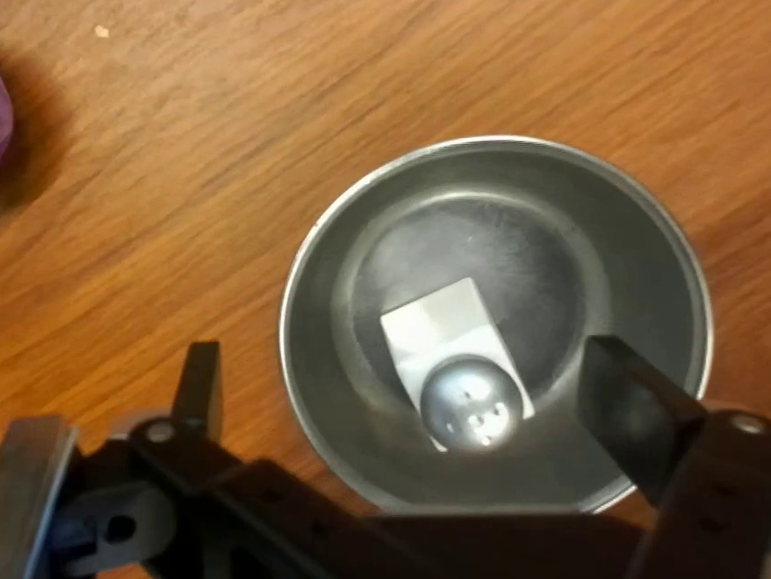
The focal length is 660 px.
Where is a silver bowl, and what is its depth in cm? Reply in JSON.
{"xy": [506, 212], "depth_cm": 22.3}
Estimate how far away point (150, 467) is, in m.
0.107
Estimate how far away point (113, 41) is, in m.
0.238
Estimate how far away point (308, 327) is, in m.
0.226
